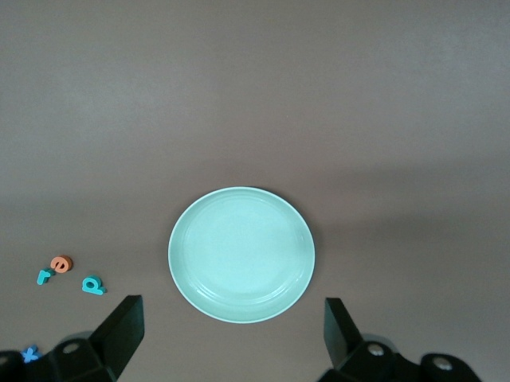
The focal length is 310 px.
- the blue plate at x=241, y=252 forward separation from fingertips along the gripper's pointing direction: 269 mm.
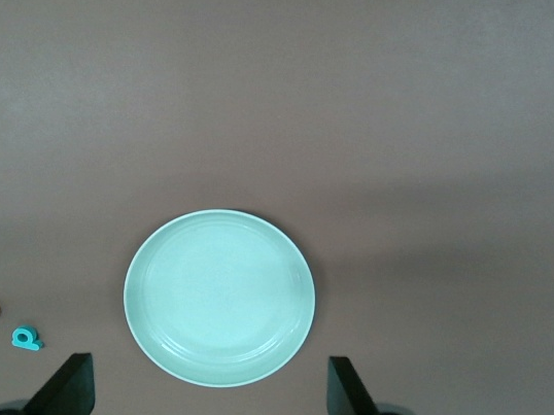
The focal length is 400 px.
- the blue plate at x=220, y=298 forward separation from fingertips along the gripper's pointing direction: 267 mm.
